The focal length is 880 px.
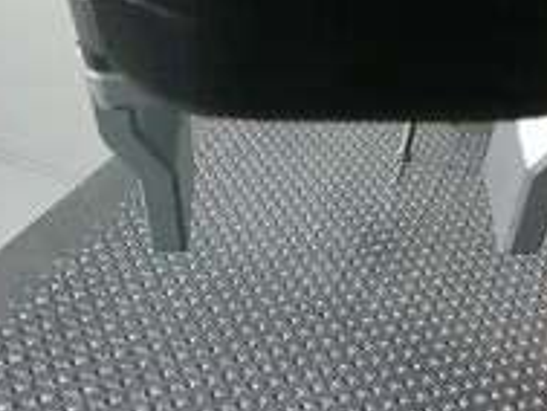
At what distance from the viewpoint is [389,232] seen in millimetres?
810

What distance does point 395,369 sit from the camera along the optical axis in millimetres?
663

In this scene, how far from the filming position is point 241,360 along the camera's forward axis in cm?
64.9

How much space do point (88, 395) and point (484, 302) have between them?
34.0cm

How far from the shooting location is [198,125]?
0.928 meters

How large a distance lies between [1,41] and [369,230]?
1294 mm

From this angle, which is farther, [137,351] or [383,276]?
[383,276]

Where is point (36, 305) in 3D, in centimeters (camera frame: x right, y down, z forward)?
(-17.9, 7.5, 66.8)

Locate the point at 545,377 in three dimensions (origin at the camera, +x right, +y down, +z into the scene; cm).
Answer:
(20.9, 13.2, 67.7)

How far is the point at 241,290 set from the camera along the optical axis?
28.10 inches

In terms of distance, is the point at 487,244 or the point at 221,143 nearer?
the point at 487,244

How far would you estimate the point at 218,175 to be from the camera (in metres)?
0.852

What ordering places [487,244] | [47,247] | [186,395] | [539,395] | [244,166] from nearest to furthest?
[186,395] → [539,395] → [47,247] → [487,244] → [244,166]

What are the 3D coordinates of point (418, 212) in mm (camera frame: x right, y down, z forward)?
(139, 7, 845)

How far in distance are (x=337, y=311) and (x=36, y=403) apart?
0.803ft

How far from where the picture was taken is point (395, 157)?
3.044ft

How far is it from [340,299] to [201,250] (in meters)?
0.126

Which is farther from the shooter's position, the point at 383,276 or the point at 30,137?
the point at 30,137

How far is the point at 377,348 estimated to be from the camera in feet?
2.228

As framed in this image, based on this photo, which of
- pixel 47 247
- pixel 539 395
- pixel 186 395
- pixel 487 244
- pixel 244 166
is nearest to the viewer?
pixel 186 395

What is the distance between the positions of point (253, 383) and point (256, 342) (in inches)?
1.70

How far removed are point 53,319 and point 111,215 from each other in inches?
5.58

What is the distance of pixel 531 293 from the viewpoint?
0.764 meters
